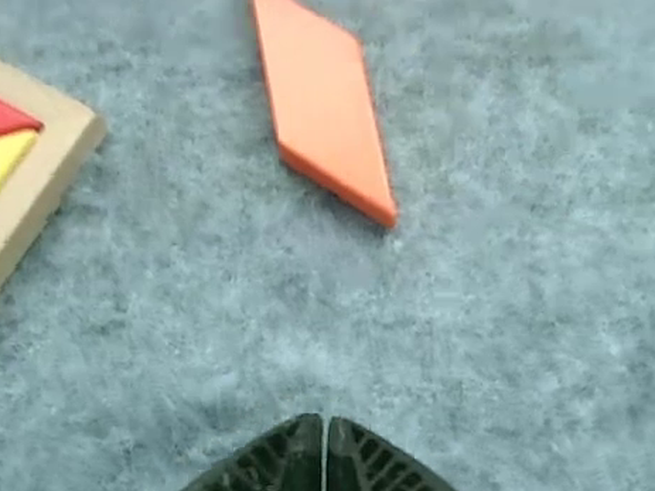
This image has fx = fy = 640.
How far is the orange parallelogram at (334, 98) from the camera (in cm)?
16.3
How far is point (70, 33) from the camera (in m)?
0.177
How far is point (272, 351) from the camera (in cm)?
15.5
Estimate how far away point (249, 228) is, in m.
0.163
